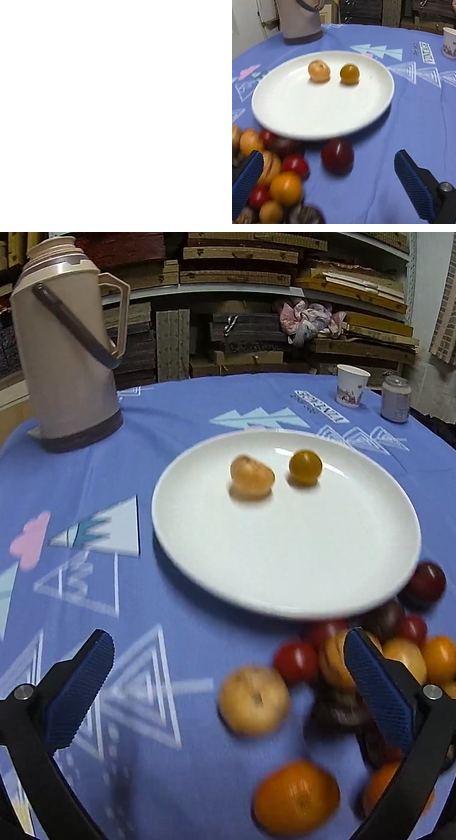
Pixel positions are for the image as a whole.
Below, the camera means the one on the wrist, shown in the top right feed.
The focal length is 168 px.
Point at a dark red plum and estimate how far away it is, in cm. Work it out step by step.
Pixel: (338, 156)
Endpoints: (320, 157), (354, 157)
Apparent size = 354 − 320 = 34 px
Actual size ≈ 3.8 cm
Depth = focal length × actual size / apparent size = 168 × 3.8 / 34 = 18.8 cm
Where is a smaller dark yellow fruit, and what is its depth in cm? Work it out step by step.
Pixel: (349, 74)
Endpoints: (349, 63), (349, 85)
Apparent size = 85 − 63 = 22 px
Actual size ≈ 4.1 cm
Depth = focal length × actual size / apparent size = 168 × 4.1 / 22 = 31.3 cm
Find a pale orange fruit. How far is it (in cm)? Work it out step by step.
Pixel: (319, 70)
Endpoints: (308, 71), (330, 71)
Apparent size = 330 − 308 = 22 px
Actual size ≈ 4.5 cm
Depth = focal length × actual size / apparent size = 168 × 4.5 / 22 = 34.4 cm
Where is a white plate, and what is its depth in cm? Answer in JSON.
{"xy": [304, 112], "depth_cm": 28.3}
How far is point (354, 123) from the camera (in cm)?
24.5
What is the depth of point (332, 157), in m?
0.18
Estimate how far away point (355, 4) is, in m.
1.29
